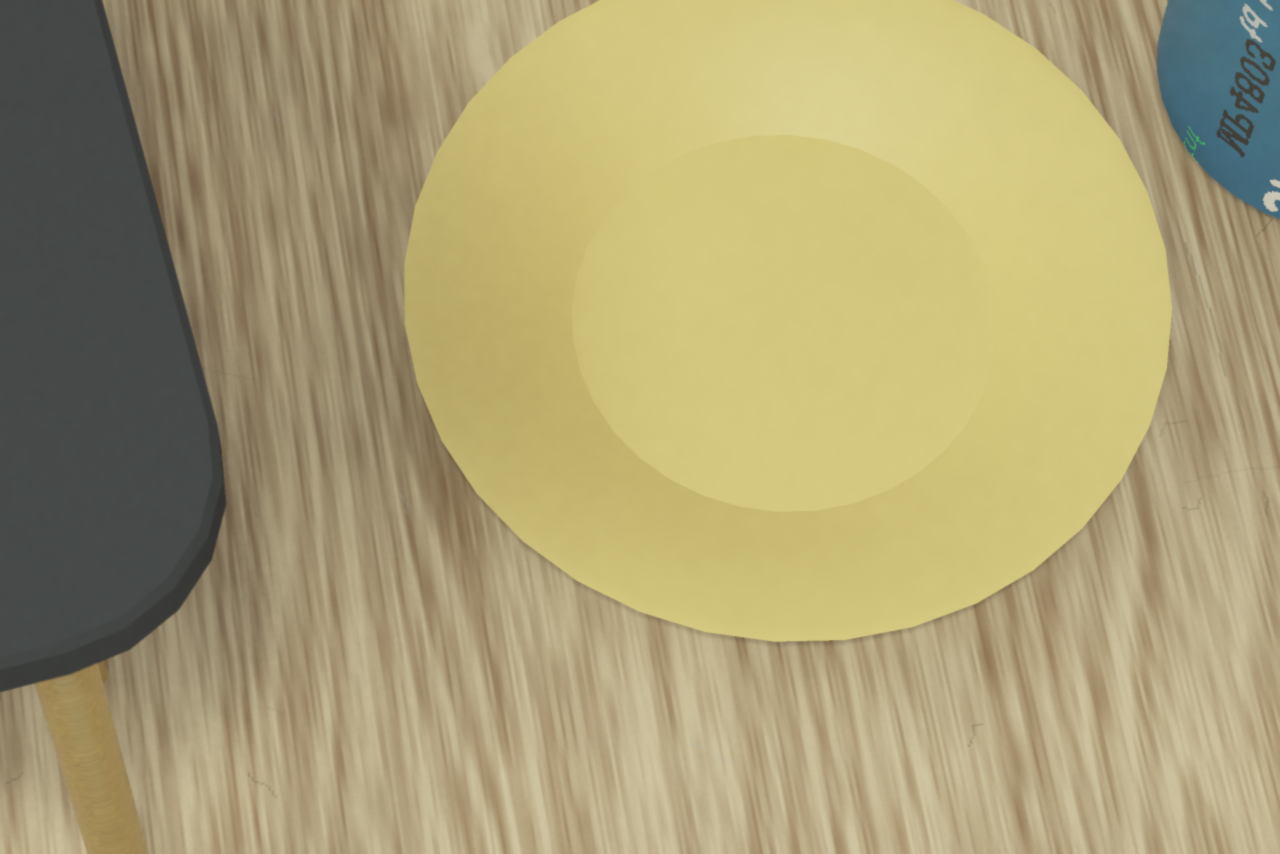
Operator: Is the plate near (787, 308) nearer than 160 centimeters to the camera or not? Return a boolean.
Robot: True
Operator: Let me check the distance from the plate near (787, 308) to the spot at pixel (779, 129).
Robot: 4.2 centimeters.
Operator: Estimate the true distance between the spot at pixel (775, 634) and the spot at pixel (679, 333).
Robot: 7.6 centimeters.
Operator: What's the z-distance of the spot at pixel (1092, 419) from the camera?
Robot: 76.1 centimeters.
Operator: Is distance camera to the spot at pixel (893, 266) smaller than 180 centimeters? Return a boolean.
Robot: True
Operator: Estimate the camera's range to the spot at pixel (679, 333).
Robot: 77.9 centimeters.
